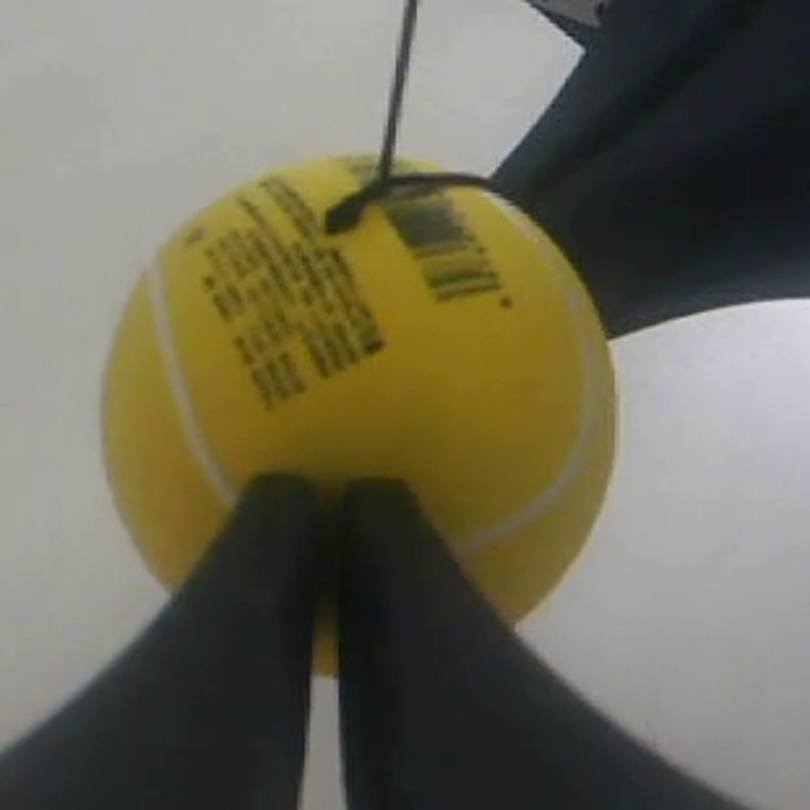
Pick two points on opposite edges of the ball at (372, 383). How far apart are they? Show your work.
True size ≈ 5.8 cm
Opposite edges: (107, 357), (615, 407)
Apparent size = √((615 - 107)² + (407 - 357)²) = 510 px
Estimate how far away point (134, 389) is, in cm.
14.1
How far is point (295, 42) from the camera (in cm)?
56.8
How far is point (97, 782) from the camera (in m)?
0.072
